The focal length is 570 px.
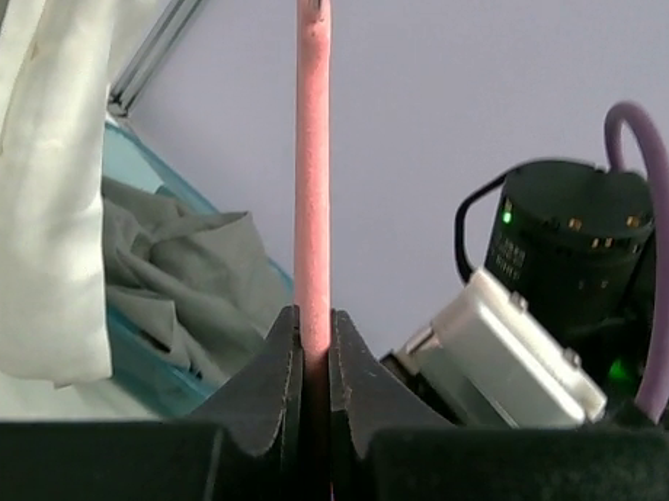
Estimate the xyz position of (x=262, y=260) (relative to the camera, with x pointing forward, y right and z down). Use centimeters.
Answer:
(59.0, -7.5, 1.1)

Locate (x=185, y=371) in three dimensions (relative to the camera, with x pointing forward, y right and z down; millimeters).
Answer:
(497, -131, 106)

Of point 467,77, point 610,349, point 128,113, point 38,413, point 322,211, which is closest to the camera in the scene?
point 322,211

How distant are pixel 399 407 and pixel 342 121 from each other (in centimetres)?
72.6

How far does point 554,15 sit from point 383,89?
22.3cm

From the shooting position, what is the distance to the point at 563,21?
66.1cm

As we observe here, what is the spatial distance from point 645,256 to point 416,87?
56.1cm

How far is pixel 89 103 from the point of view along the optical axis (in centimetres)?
20.0

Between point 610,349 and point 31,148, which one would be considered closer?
point 31,148

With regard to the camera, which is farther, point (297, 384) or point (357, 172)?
point (357, 172)

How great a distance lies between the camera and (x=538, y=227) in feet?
0.68

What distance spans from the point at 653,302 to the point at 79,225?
9.07 inches

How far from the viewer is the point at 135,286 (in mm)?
500

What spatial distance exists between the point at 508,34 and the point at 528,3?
0.130 feet

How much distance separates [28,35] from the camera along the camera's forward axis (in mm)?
177

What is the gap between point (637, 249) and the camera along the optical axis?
0.21 meters

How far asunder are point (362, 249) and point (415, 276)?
3.27 inches

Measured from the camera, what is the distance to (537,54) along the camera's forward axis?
676 mm

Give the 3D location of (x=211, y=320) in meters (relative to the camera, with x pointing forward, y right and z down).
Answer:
(0.521, -0.113, 0.064)

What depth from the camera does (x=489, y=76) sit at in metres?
0.70

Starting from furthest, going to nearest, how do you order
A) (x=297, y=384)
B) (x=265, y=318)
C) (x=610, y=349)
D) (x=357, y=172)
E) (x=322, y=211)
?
(x=357, y=172) > (x=265, y=318) > (x=610, y=349) > (x=322, y=211) > (x=297, y=384)

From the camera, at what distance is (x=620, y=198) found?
0.22 metres

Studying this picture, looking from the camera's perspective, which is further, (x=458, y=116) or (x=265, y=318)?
(x=458, y=116)
